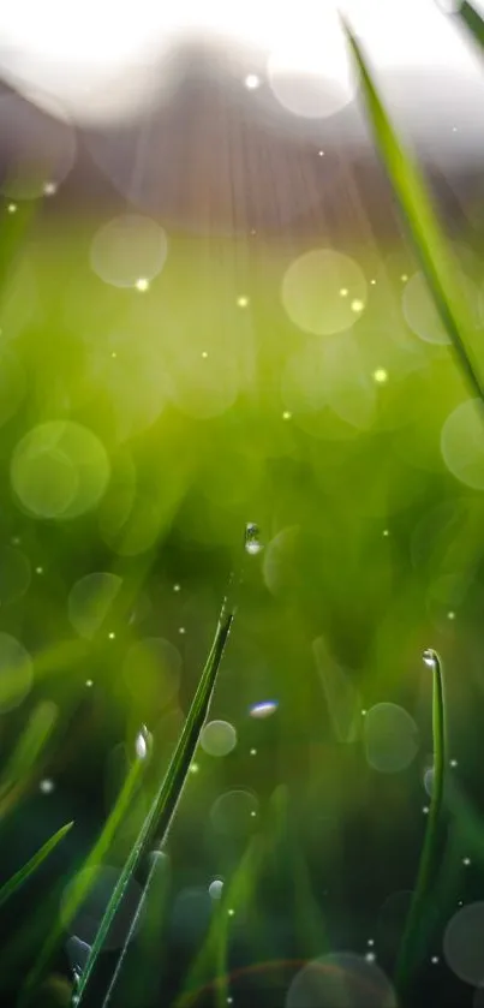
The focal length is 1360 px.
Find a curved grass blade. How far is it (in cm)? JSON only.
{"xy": [429, 834], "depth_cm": 16.0}
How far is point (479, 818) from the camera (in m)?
0.184
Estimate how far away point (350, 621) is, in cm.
23.4
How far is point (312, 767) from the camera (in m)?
0.198
